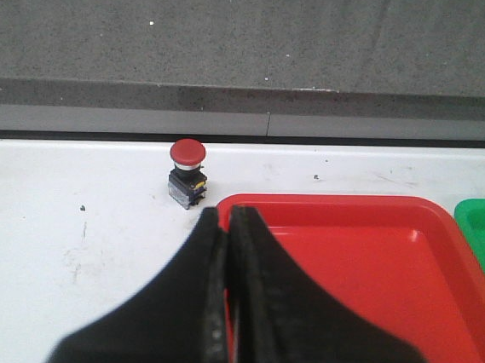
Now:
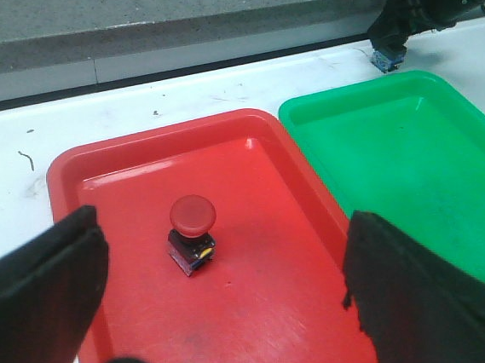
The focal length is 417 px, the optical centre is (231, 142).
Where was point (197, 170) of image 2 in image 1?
[351, 249]
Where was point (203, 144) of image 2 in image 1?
[362, 222]
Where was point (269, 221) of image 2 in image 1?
[427, 332]
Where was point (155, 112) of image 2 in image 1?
[316, 176]
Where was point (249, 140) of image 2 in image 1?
[414, 231]
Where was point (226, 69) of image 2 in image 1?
[395, 148]
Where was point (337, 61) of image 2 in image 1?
out of view
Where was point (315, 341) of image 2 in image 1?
out of view
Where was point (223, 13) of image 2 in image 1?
[411, 94]
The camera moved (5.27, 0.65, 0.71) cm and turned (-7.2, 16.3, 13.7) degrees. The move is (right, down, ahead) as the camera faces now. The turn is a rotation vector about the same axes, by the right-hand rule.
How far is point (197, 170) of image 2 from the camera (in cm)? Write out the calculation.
Same point in image 1: (351, 249)
Lens distortion: small
With the camera's turn undone = (351, 249) rotated by (7.2, -16.3, -13.7) degrees = (243, 176)
Shift in x = 243 - 197 = 46 px
Pixels from centre = 243 - 231 = 12 px
Depth = (focal length * move right - pixels from centre * move ahead) / shift = (417 * 5.27 - 12 * 0.71) / 46 = (2197.59 - 8.52) / 46 = 2189.07 / 46 = 47.6 cm
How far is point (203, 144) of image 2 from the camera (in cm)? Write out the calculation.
Same point in image 1: (362, 222)
Lens distortion: small
With the camera's turn undone = (362, 222) rotated by (7.2, -16.3, -13.7) degrees = (247, 149)
Shift in x = 247 - 203 = 44 px
Pixels from centre = 247 - 231 = 16 px
Depth = (focal length * move right - pixels from centre * move ahead) / shift = (417 * 5.27 - 16 * 0.71) / 44 = (2197.59 - 11.36) / 44 = 2186.23 / 44 = 49.7 cm
